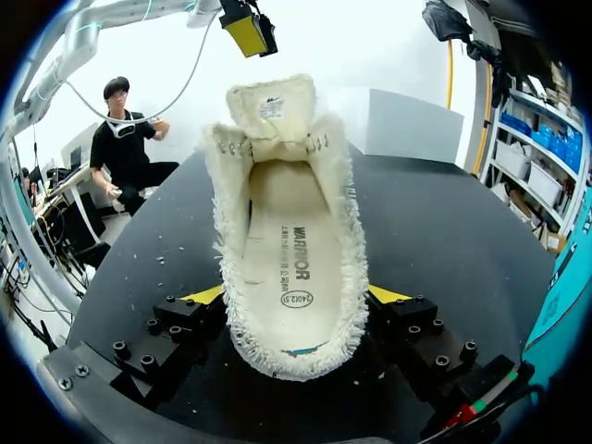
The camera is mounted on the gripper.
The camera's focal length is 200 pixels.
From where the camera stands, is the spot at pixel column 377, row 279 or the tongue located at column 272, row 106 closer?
spot at pixel column 377, row 279

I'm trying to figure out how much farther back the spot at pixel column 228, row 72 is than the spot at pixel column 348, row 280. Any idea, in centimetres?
98.9

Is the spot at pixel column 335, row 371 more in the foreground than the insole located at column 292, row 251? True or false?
true

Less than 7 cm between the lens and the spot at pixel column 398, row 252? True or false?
false

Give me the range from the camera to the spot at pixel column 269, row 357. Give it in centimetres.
7.1

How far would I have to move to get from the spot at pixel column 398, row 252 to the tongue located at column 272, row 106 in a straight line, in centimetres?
17.7

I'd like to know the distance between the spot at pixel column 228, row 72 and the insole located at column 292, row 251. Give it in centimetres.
155.3

